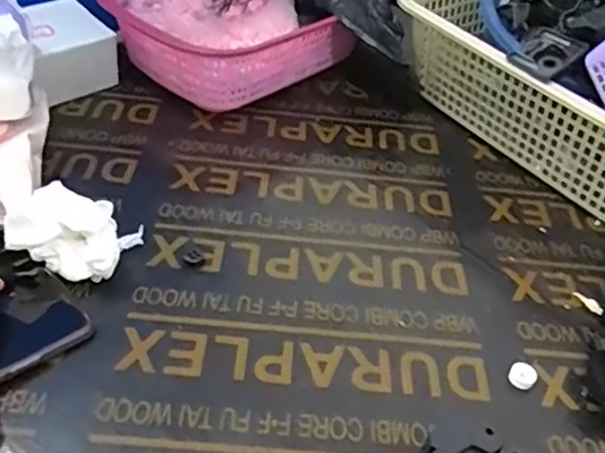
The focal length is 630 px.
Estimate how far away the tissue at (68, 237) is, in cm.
47.9
